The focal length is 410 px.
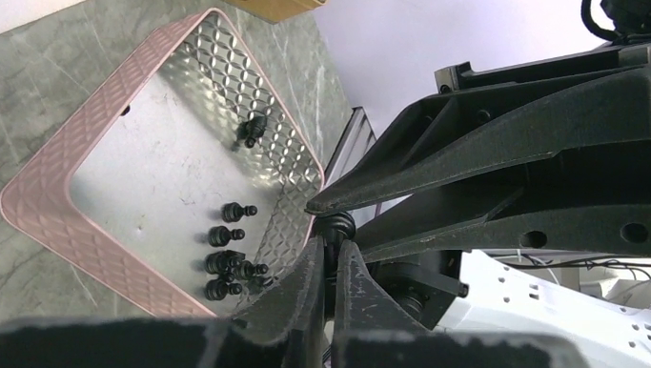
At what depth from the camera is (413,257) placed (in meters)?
0.340

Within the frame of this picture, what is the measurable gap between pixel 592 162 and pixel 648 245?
34mm

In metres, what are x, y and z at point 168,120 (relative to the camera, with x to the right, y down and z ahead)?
(-0.107, -0.043, 0.290)

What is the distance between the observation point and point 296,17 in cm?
47.7

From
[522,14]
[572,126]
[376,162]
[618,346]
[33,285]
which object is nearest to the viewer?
[572,126]

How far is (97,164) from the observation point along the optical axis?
24.2cm

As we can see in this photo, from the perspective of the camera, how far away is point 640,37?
0.178 meters

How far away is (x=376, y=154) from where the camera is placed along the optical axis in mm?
179

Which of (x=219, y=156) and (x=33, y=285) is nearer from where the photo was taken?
(x=33, y=285)

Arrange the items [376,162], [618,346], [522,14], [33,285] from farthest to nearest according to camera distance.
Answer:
[522,14], [618,346], [33,285], [376,162]

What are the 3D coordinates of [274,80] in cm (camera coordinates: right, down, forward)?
(-5.0, -10.3, 42.1)

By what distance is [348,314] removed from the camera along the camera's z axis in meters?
0.080

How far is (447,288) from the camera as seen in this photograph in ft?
1.052

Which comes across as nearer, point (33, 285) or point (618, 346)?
point (33, 285)

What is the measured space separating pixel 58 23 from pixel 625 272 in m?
0.742

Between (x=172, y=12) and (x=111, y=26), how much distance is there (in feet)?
0.186

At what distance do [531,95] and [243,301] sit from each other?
256 mm

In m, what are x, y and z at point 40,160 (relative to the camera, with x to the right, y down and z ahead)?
(-0.136, -0.011, 0.205)

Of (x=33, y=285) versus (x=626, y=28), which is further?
(x=33, y=285)

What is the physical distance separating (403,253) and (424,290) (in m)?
0.180

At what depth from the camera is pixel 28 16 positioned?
22.3 cm

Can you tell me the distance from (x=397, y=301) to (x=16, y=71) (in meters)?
0.286

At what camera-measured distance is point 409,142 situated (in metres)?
0.184
